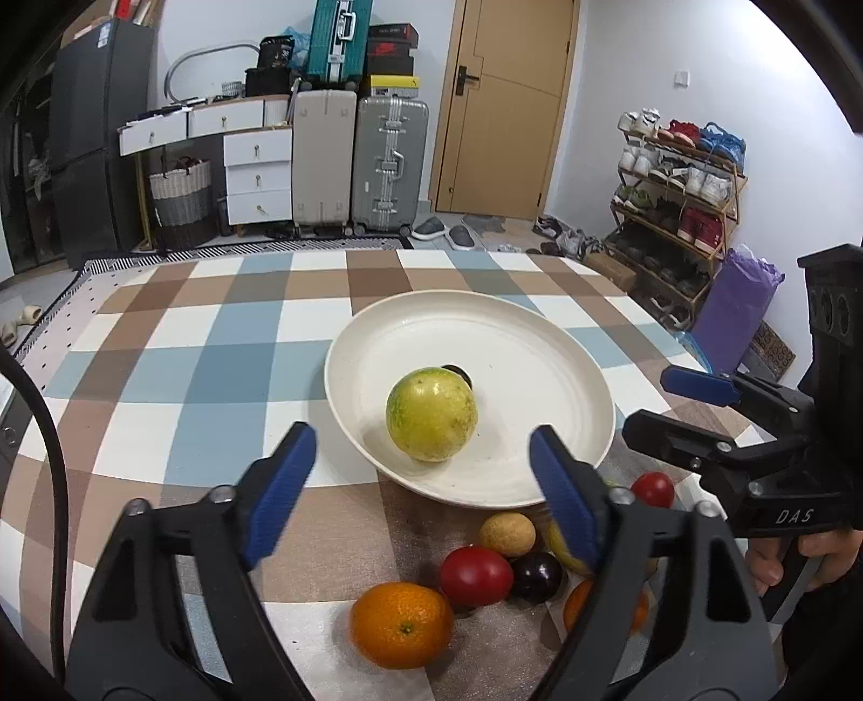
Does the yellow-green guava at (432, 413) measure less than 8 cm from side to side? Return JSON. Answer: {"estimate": true}
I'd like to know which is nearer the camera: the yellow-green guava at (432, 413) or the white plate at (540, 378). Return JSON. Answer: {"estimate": "yellow-green guava"}
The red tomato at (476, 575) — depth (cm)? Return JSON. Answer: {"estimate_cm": 11.0}
